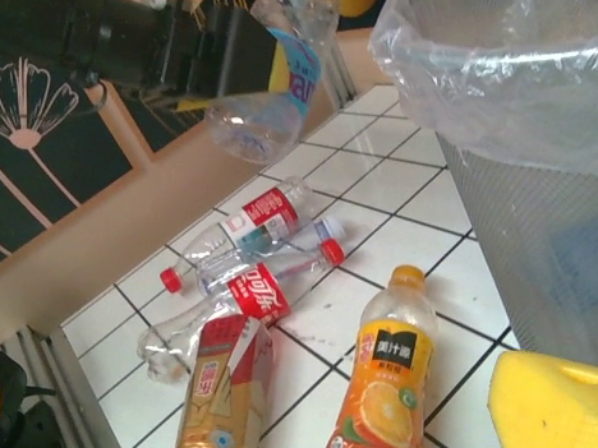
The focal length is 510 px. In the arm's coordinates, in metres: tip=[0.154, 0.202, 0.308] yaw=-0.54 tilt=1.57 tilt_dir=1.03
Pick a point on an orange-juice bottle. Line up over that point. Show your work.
Orange-juice bottle: pixel (375, 446)
Where the gripper would land: below the picture
Error right in the picture ~ -0.012 m
Error up in the picture ~ 0.150 m
Picture right, in the arm's axes = (cos(yaw), sin(yaw)) = (cos(-0.54), sin(-0.54)) = (0.858, -0.514)
Picture up, in the arm's axes = (-sin(yaw), cos(yaw)) = (0.514, 0.858)
Move = error right * picture right + error up * picture up = -0.012 * (0.858, -0.514) + 0.150 * (0.514, 0.858) = (0.067, 0.135) m
Target = tip + move = (0.154, 0.202) + (0.067, 0.135) = (0.221, 0.337) m
Length of the move = sqrt(0.067**2 + 0.135**2) = 0.151 m
Already lined up (within 0.02 m)? 0.151 >= 0.02, so no
